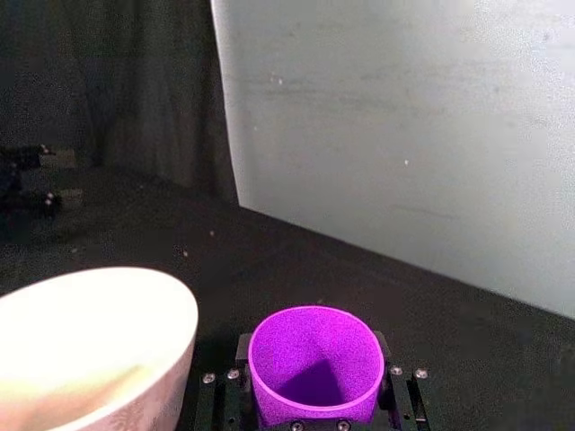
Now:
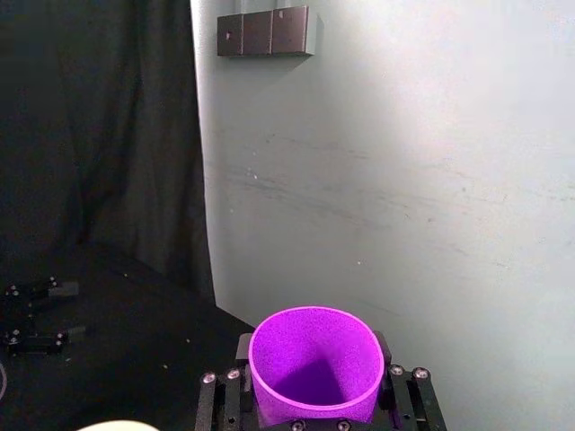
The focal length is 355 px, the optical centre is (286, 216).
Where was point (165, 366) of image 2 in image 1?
[185, 254]
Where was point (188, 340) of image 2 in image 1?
[211, 233]
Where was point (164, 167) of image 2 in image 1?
[179, 81]
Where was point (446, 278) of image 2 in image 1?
[518, 162]
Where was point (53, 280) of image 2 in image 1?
[45, 147]
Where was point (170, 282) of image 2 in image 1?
[190, 190]
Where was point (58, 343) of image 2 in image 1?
[48, 202]
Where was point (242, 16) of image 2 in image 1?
out of view
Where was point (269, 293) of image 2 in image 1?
[302, 216]
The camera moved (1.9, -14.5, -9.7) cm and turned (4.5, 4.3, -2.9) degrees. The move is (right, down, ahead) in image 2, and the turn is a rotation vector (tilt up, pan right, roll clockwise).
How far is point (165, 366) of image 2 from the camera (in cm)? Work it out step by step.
Same point in image 1: (185, 254)
Lens distortion: small
With the camera's turn undone = (185, 254) rotated by (-4.5, -4.3, 2.9) degrees = (152, 278)
Parallax in y = 278 - 366 = -88 px
Pixels from centre = 278 - 216 = 62 px
Depth = (focal length * move down - pixels from centre * move ahead) / parallax = (355 * (-14.5) - 62 * (-9.7)) / (-88) = (-5147.5 - (-601.4)) / (-88) = -4546.1 / (-88) = 51.7 cm
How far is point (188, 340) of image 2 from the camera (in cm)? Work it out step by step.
Same point in image 1: (211, 233)
Lens distortion: small
With the camera's turn undone = (211, 233) rotated by (-4.5, -4.3, 2.9) degrees = (181, 257)
Parallax in y = 257 - 340 = -83 px
Pixels from centre = 257 - 216 = 41 px
Depth = (focal length * move down - pixels from centre * move ahead) / parallax = (355 * (-14.5) - 41 * (-9.7)) / (-83) = (-5147.5 - (-397.7)) / (-83) = -4749.8 / (-83) = 57.2 cm
